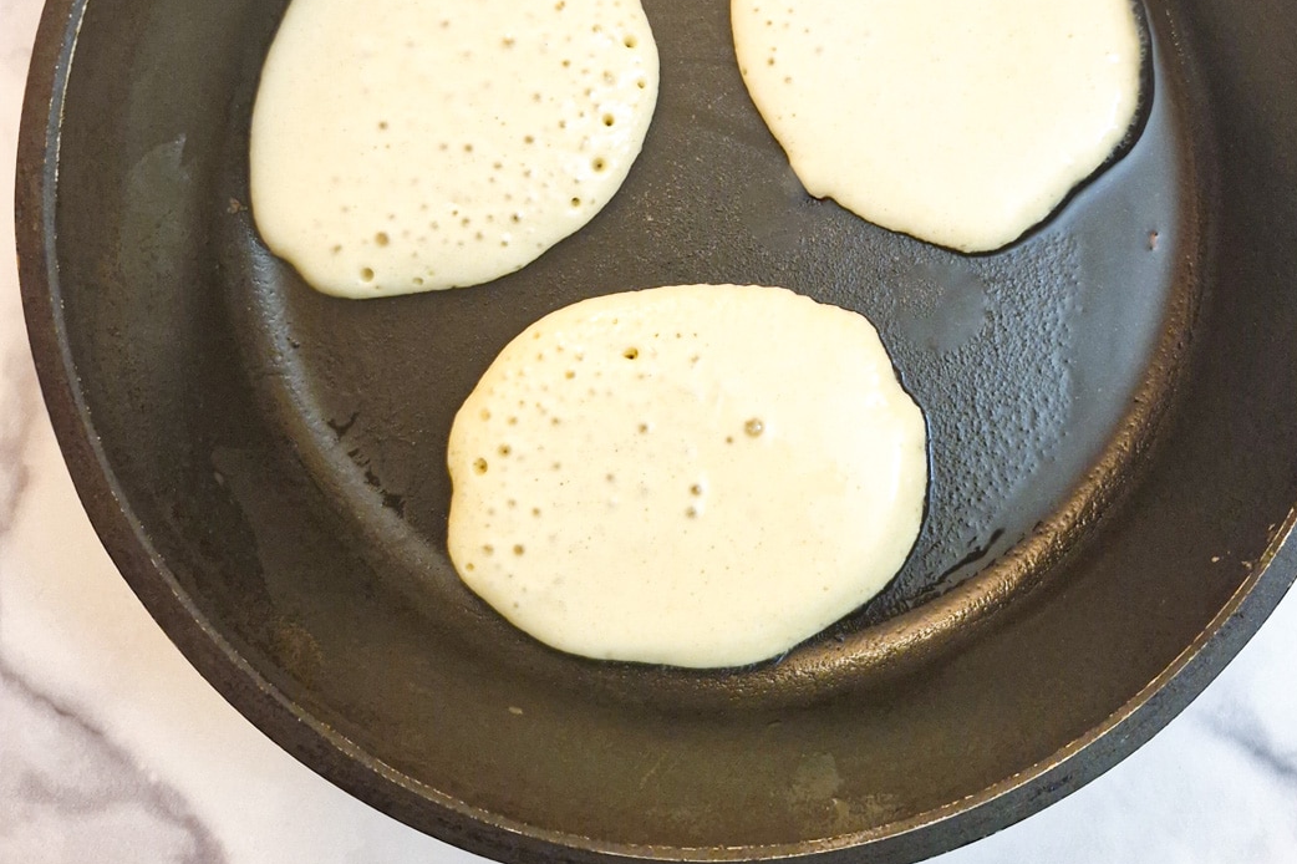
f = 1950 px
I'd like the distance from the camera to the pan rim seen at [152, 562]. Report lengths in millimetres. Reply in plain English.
The distance from the camera to the pan rim seen at [152, 562] is 370 millimetres.
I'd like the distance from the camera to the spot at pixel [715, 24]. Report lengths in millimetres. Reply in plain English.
The distance from the camera to the spot at pixel [715, 24] is 431 millimetres.
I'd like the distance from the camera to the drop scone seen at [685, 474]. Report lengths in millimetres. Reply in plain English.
The distance from the camera to the drop scone seen at [685, 474] is 416 millimetres.
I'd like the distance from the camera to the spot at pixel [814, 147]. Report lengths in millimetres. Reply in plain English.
The distance from the camera to the spot at pixel [814, 147] is 425 millimetres.
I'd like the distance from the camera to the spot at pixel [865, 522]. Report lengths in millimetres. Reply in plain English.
The distance from the camera to the spot at pixel [865, 522] is 417 millimetres.
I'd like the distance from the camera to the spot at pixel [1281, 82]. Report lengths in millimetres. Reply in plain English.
The distance from the camera to the spot at pixel [1281, 82] is 415 millimetres.
